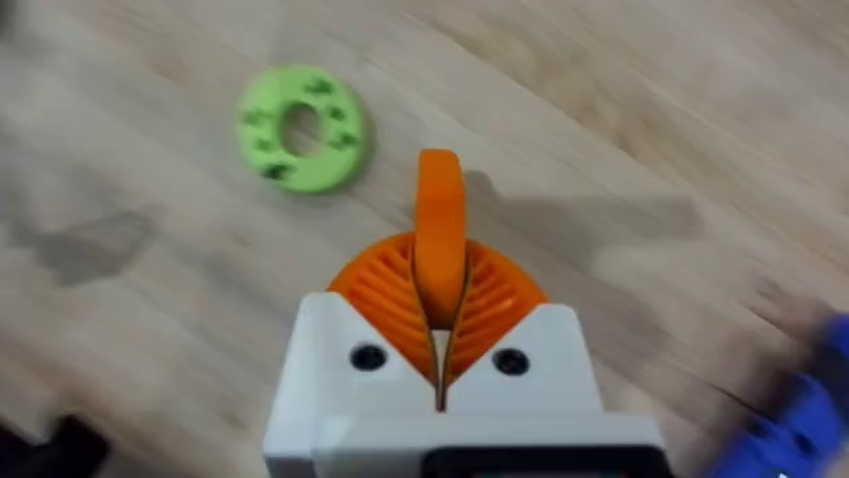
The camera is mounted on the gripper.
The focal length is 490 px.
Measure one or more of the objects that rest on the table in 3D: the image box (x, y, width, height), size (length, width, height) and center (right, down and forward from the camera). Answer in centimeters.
1. green ring: [237, 65, 129, 128]; [8.7, 8.5, 2.2]; [-8.5, -7.7, 34.9] cm

